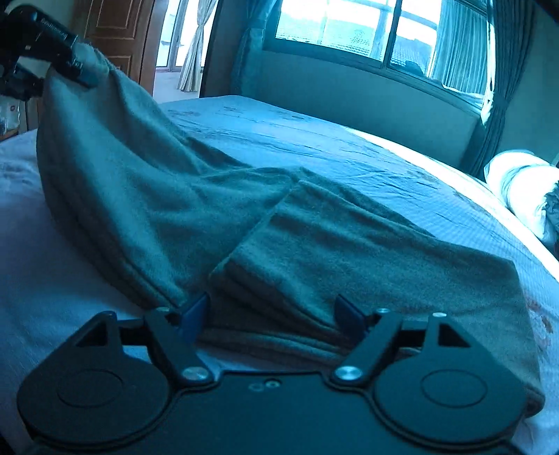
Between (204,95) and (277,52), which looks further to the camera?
(204,95)

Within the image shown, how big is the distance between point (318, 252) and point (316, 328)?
0.233ft

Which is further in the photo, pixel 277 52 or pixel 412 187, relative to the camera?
pixel 277 52

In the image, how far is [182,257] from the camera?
17.1 cm

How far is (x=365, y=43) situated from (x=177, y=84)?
9.322 feet

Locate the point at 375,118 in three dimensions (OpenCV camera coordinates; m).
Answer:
(0.656, -0.777, 1.462)

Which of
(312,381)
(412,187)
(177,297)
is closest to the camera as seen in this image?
(312,381)

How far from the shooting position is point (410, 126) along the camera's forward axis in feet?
4.657

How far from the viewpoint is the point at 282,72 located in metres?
1.494

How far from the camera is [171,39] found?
291.0cm

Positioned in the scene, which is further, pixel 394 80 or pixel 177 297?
pixel 394 80

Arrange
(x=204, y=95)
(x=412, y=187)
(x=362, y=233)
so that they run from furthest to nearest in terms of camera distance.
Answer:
(x=204, y=95), (x=412, y=187), (x=362, y=233)

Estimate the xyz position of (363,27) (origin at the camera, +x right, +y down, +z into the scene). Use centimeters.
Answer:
(64.5, -153.1, 133.4)

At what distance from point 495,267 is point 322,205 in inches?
8.14

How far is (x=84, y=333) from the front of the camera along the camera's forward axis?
0.218ft

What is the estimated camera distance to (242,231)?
20.1 centimetres

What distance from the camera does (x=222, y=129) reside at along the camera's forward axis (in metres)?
0.555

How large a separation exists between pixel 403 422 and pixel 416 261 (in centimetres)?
20.1

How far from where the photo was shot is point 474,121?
1255 mm

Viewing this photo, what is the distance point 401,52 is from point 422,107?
0.573m

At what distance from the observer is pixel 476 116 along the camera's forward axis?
48.69 inches

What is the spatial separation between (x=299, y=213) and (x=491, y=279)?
0.221 metres

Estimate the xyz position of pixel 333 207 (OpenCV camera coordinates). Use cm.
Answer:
(5.6, -3.0, 23.9)
